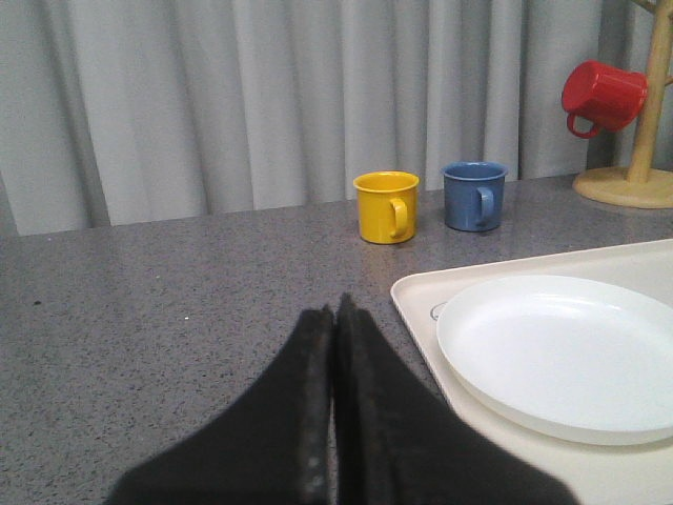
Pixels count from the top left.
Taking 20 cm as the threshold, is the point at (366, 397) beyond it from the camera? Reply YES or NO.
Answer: NO.
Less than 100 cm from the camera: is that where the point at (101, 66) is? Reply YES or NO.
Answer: YES.
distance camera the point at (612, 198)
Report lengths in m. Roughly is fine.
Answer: 0.69 m.
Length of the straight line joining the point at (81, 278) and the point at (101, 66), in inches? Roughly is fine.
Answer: 11 in.
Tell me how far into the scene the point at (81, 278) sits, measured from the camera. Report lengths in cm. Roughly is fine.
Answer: 58 cm.
